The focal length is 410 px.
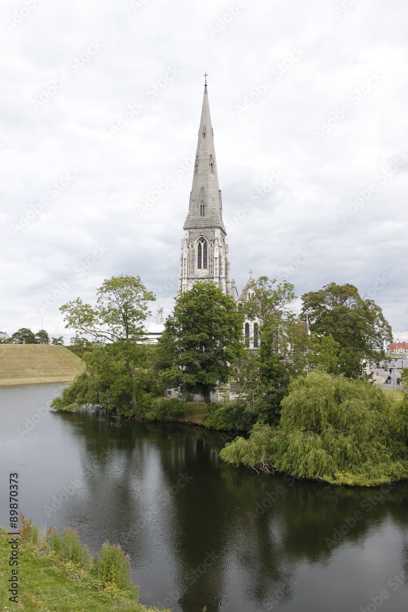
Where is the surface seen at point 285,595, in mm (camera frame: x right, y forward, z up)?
(2179, 10945, -7758)

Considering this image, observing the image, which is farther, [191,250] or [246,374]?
[191,250]

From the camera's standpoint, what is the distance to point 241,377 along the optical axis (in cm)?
2702

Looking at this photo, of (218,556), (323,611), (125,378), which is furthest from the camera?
(125,378)

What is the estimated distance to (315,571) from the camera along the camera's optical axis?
12039mm

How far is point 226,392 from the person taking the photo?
31.3m

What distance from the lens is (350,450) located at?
18.9 metres

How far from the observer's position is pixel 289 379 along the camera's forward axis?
25141 millimetres

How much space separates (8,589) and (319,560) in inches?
351

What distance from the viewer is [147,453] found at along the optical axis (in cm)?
2497

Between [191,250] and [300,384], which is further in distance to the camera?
[191,250]

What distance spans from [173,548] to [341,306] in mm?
29047

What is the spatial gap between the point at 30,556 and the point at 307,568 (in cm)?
799

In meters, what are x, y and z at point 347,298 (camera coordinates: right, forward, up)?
(14.35, 40.78, 0.76)

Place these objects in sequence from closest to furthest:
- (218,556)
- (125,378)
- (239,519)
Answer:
(218,556) → (239,519) → (125,378)

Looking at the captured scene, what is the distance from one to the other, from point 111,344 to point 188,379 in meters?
8.83

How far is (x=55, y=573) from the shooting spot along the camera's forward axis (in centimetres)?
1041

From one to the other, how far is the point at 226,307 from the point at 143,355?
8.63 m

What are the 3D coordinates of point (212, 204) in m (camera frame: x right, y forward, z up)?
(1.13, 53.97, 13.45)

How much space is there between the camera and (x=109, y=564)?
10609 mm

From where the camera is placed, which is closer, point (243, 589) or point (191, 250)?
point (243, 589)

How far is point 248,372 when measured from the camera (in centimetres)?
2647

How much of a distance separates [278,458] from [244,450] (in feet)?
6.04
